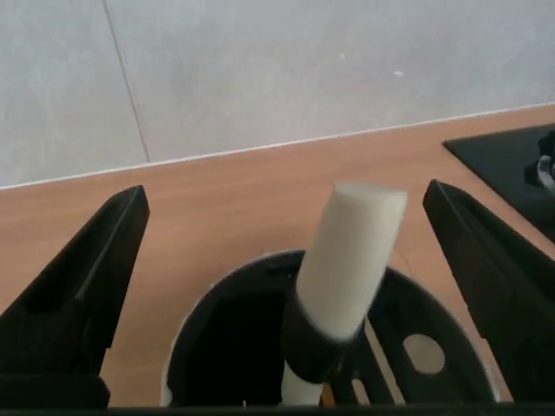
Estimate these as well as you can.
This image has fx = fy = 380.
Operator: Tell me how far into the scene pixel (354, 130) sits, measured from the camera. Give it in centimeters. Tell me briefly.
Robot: The depth of pixel (354, 130) is 72.8 cm.
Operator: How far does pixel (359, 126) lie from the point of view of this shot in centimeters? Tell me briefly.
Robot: The camera is separated from pixel (359, 126) by 72.8 cm.
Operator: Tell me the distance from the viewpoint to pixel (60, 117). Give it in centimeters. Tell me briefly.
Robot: Looking through the camera, pixel (60, 117) is about 56.7 cm away.
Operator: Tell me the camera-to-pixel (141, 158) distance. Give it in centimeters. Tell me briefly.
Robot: Measured from the camera, pixel (141, 158) is 64.8 cm away.
